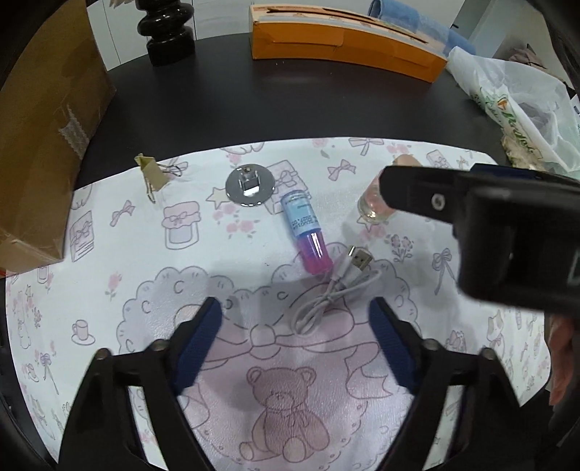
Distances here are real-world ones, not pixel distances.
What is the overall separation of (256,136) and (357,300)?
0.16m

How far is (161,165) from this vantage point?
0.16m

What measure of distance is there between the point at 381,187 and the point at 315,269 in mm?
72

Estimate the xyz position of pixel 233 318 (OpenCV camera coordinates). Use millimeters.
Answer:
(-40, 51, 134)

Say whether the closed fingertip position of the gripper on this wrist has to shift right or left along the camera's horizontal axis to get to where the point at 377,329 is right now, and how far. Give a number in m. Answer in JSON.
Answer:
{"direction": "right", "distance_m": 0.041}

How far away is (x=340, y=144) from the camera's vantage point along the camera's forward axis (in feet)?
0.63

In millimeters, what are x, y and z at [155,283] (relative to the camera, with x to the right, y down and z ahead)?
(-99, 32, 133)

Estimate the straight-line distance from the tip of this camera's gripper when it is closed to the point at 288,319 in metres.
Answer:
0.02

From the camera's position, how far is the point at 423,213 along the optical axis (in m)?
0.07

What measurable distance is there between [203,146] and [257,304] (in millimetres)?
142

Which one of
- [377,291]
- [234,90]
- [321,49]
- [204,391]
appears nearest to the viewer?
[204,391]

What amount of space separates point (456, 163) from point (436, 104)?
13.6 centimetres

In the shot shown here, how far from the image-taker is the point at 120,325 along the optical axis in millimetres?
118

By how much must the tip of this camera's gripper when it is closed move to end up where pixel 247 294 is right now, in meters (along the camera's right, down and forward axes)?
(-0.031, 0.002, 0.009)

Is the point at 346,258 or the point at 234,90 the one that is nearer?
the point at 346,258

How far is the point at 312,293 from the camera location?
0.477ft

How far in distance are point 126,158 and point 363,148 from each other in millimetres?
234

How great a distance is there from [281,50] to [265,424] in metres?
0.41

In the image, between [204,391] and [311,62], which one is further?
[311,62]

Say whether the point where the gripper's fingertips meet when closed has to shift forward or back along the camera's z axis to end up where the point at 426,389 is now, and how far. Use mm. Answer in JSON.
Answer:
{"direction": "back", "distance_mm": 82}

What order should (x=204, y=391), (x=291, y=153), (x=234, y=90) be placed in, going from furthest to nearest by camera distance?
1. (x=234, y=90)
2. (x=291, y=153)
3. (x=204, y=391)

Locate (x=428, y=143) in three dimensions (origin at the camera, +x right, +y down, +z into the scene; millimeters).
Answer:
(159, -114, 214)

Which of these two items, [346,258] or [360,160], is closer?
[346,258]

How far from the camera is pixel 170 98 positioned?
195mm

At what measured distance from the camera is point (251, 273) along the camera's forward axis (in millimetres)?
145

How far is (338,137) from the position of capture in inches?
7.64

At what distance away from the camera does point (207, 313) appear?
94mm
